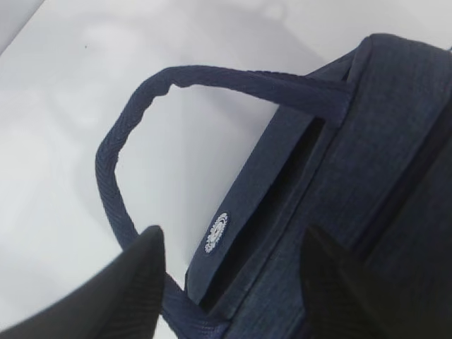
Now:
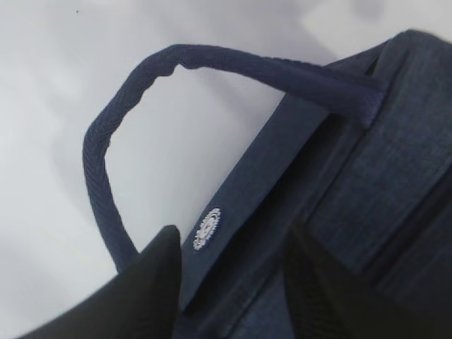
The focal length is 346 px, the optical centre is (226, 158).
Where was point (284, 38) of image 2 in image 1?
[276, 48]
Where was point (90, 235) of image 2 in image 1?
[112, 248]
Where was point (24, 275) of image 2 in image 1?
[54, 290]
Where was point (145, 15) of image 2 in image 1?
[145, 40]
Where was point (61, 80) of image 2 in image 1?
[74, 106]
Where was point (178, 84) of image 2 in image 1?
[181, 100]
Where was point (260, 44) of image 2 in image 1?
[254, 55]
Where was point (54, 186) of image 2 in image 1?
[75, 204]
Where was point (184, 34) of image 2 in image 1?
[183, 54]
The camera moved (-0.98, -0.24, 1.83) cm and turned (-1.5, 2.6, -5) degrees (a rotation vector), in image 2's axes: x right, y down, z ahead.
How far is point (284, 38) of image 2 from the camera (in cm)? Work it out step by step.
Same point in image 1: (276, 48)
Lens distortion: small
Corrected for the turn = (276, 48) rotated by (1.5, -2.6, 5) degrees = (270, 43)
Shift in x = 270 - 284 = -14 px
Pixels from centre = 270 - 226 = 44 px
Depth = (focal length × move right - pixels from centre × move ahead) / shift = (346 × (-0.98) - 44 × 1.83) / (-14) = (-339.08 - 80.52) / (-14) = -419.6 / (-14) = 30.0 cm
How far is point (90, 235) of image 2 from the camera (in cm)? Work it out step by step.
Same point in image 1: (112, 248)
Lens distortion: small
Corrected for the turn = (112, 248) rotated by (1.5, -2.6, 5) degrees = (88, 229)
Shift in y = 229 - 235 = -6 px, too small to triangulate
Depth by eye ≈ 31.9 cm
